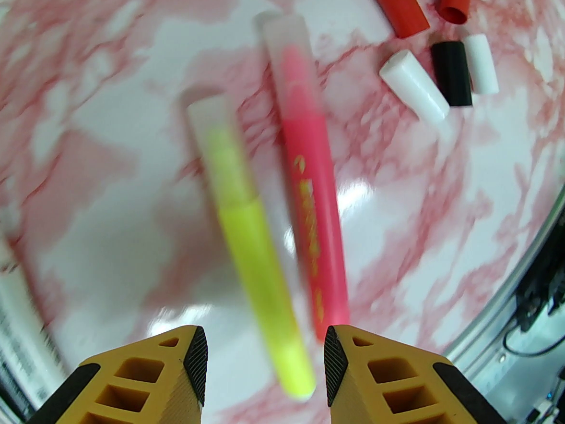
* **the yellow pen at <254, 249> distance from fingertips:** 0.027 meters.
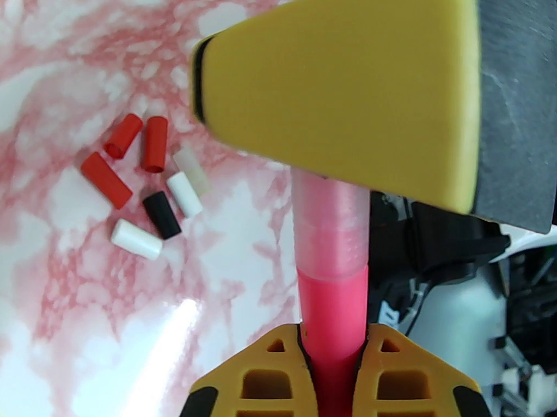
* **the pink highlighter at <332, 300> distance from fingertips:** 0.030 meters.
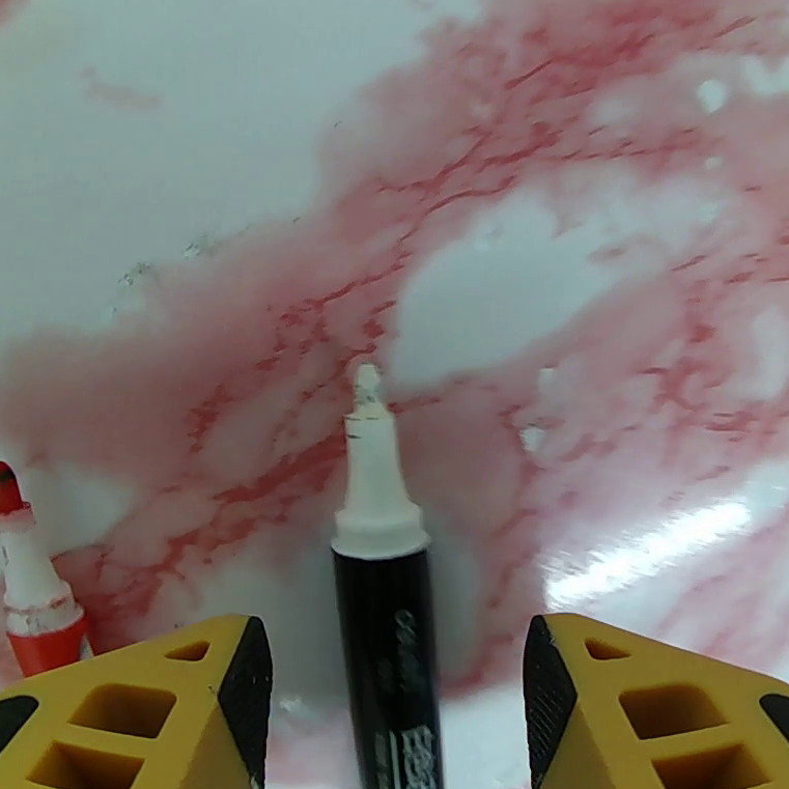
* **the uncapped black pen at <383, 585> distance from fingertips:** 0.007 meters.
